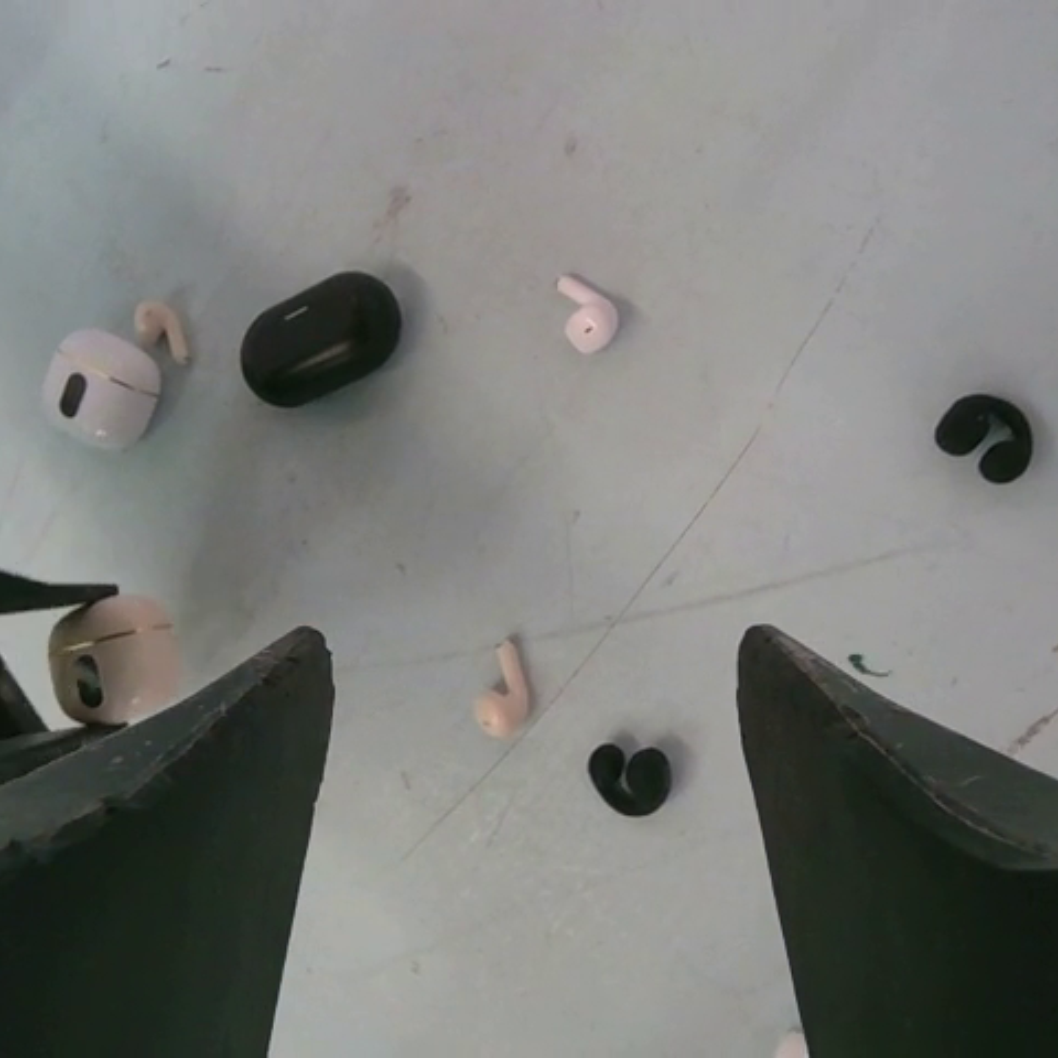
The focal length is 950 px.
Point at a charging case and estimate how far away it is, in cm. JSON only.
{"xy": [102, 386], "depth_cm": 38.2}
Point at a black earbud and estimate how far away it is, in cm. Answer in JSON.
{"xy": [984, 417], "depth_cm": 26.7}
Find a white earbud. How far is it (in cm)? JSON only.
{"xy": [503, 704], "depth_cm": 31.7}
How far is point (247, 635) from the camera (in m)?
0.369
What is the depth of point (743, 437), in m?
0.301
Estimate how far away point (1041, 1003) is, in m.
0.060
